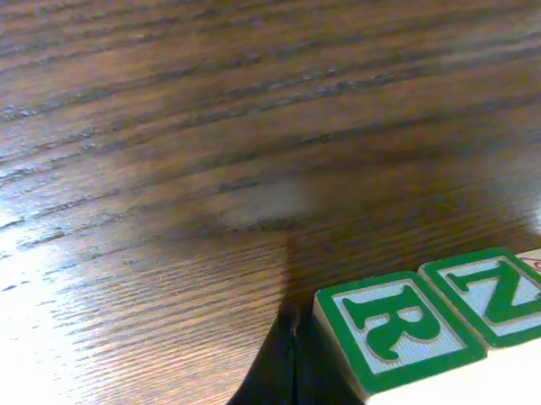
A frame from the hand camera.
The spot at pixel (227, 125) lies at roughly 6.7 cm from the camera.
The depth of the spot at pixel (139, 261) is 7.6 cm.
From the look of it, the spot at pixel (276, 44) is 6.2 cm from the camera.
Out of the spot at pixel (59, 185) and the spot at pixel (136, 345), the one further from the camera is the spot at pixel (136, 345).
Of the two, the spot at pixel (103, 52) and the spot at pixel (422, 170), the one nearest the camera is the spot at pixel (103, 52).
